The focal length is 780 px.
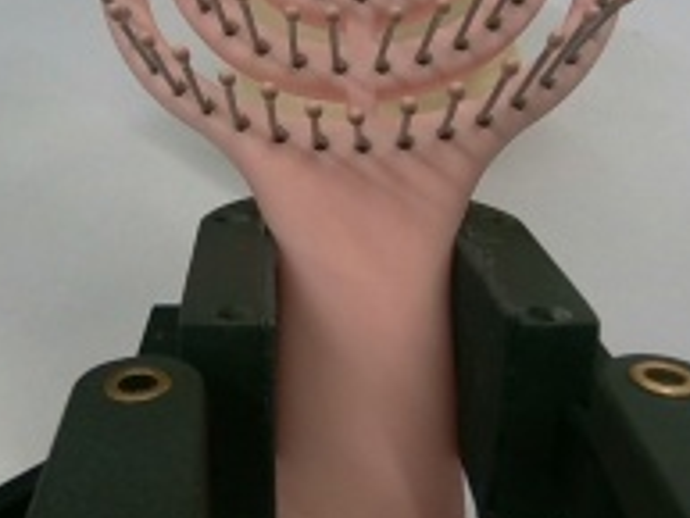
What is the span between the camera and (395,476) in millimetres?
88

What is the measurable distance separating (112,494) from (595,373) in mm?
48

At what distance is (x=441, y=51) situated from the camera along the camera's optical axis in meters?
0.091

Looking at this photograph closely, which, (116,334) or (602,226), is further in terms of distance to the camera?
(602,226)

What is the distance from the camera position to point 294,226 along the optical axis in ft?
0.312

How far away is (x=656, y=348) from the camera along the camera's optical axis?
211mm

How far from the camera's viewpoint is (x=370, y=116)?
0.093m

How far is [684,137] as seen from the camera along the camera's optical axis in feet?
0.931

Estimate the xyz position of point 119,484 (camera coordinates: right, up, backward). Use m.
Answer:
(-0.018, -0.018, -0.059)

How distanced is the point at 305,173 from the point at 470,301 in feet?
0.081

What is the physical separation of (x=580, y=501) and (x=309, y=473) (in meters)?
0.029

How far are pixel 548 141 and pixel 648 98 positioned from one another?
0.050m

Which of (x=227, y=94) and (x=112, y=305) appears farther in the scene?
(x=112, y=305)

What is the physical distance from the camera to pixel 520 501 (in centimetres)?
8.3

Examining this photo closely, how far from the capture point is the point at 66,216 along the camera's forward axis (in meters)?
0.265

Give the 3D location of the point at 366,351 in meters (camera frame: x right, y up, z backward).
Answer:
(0.002, -0.011, -0.092)

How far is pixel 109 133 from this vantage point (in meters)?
0.303

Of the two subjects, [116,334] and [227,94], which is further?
[116,334]

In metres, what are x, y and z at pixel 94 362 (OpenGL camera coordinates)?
(-0.070, -0.029, -0.214)

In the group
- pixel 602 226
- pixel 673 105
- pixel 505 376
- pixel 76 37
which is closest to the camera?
pixel 505 376

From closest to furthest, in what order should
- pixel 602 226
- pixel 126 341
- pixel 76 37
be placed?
pixel 126 341, pixel 602 226, pixel 76 37
